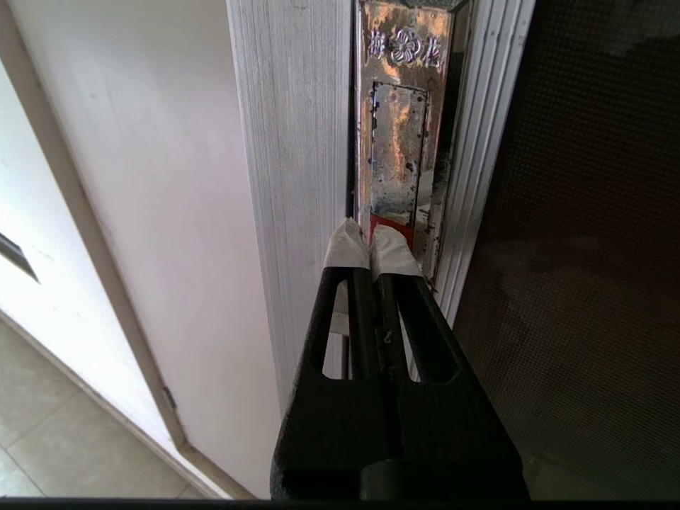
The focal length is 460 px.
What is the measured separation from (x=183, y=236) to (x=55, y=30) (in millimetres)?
255

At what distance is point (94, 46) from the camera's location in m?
0.448

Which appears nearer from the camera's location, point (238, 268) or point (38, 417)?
point (238, 268)

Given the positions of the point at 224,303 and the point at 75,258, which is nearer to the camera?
the point at 224,303

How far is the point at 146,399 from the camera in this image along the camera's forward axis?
108.2 centimetres

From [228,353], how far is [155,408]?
21.07 inches

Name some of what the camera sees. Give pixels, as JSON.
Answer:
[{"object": "shiny metal latch plate", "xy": [399, 121]}]

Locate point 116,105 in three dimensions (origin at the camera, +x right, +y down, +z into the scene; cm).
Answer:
(-24.1, -16.2, 48.4)

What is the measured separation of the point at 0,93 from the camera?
23.57 inches

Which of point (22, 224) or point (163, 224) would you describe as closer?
point (163, 224)

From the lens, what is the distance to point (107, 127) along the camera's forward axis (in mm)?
517

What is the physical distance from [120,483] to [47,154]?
1.134 m

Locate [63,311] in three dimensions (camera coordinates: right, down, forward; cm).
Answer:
(-65.4, 13.3, 105.4)

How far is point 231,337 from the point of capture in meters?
0.643

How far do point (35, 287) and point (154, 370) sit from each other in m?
0.402

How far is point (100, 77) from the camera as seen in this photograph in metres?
0.472

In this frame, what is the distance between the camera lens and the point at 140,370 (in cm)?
97.7

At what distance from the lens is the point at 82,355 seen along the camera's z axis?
1.216 m
